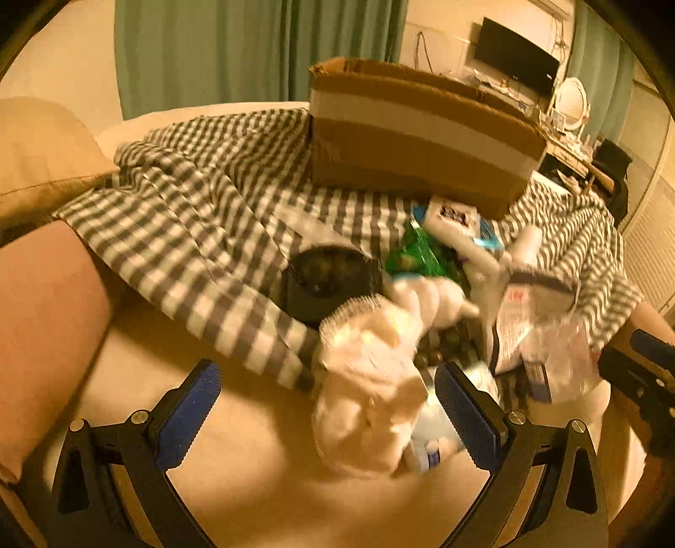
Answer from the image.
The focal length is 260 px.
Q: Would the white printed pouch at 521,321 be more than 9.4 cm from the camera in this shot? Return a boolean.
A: True
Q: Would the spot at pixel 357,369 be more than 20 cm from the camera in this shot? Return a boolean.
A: False
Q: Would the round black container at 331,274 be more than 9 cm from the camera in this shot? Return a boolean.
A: True
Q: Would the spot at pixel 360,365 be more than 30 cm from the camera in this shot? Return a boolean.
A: False
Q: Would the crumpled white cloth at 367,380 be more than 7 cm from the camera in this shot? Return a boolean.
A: True
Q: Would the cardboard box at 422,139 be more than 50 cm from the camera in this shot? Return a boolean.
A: False
